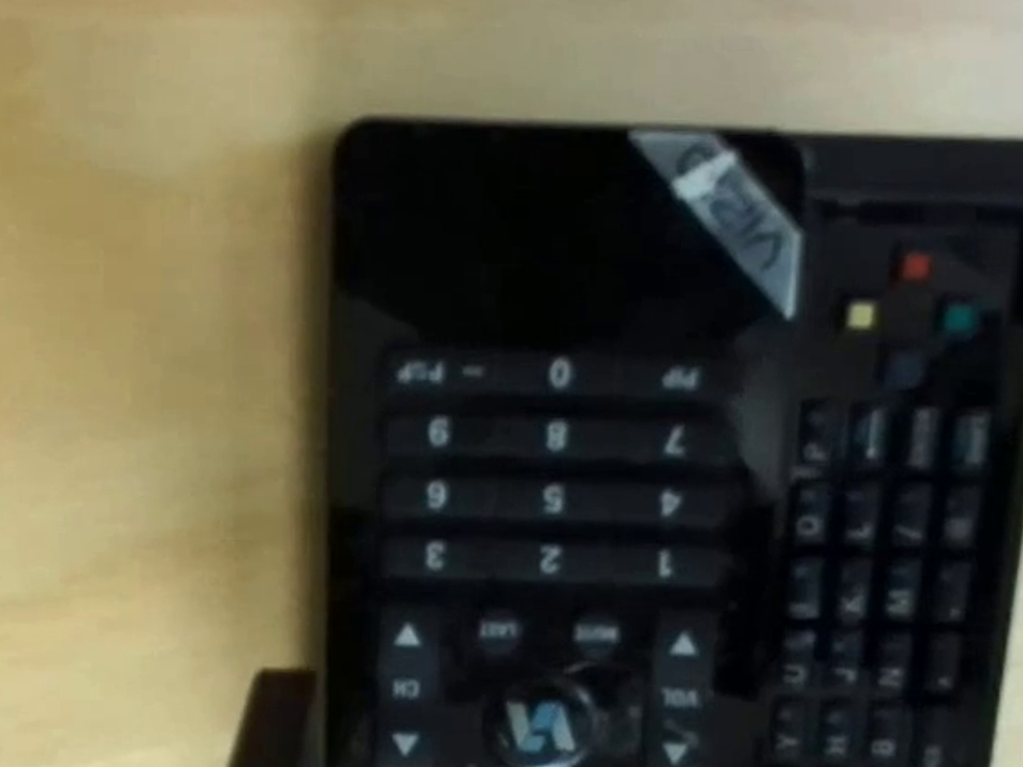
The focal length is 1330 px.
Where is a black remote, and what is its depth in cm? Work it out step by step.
Location: (685, 342)
Opposite edges: (329, 563), (1010, 582)
Span in pixels = √((1010 − 329)² + (582 − 563)²) = 681 px
Physical span ≈ 8.5 cm
Depth = focal length × physical span / span in pixels = 1330 × 8.5 / 681 = 16.6 cm
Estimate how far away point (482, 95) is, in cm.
16.3
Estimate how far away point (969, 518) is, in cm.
16.5
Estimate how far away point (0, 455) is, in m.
0.15
